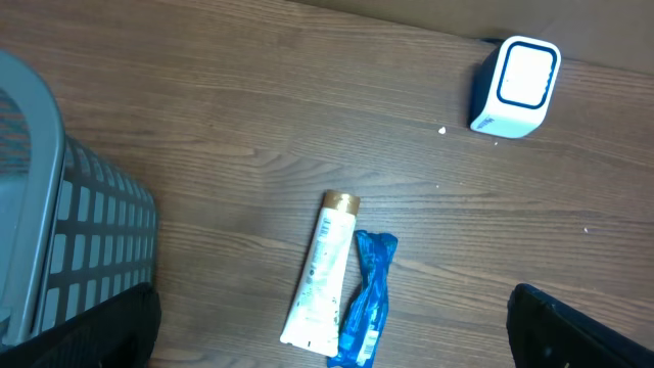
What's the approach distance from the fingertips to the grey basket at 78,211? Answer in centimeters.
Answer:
About 13.7 cm.
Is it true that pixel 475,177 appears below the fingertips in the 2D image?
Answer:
No.
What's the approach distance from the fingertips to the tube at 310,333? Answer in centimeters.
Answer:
About 23.3 cm.
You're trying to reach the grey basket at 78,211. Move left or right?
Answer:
Left.
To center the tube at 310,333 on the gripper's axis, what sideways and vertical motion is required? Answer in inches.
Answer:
Left by 0.9 in; down by 11.5 in.
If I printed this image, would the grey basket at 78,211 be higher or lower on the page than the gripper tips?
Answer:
Higher.
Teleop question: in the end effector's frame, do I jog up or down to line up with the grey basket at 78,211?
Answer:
Down.
